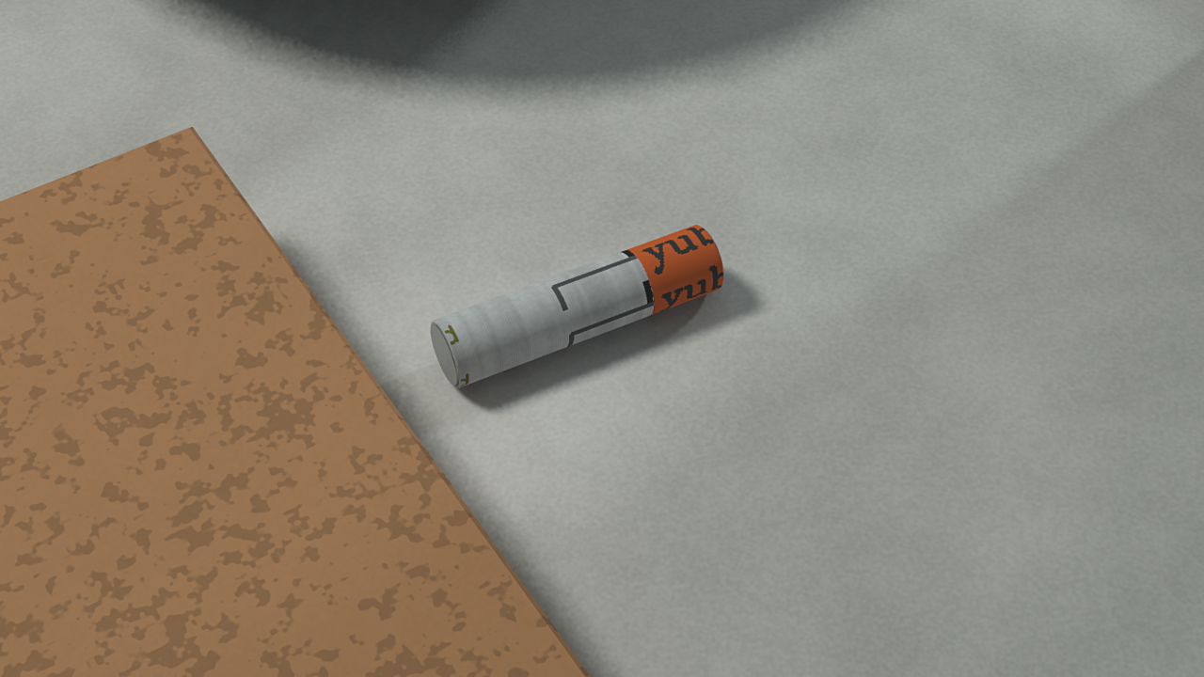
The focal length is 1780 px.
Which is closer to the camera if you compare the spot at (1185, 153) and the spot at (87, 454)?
The spot at (87, 454)
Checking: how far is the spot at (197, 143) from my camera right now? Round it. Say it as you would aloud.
Twenty-six centimetres
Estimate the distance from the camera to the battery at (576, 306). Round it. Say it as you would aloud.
Twenty-six centimetres
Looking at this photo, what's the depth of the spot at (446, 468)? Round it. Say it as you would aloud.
Twenty-five centimetres
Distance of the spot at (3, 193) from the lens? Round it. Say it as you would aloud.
Twenty-nine centimetres
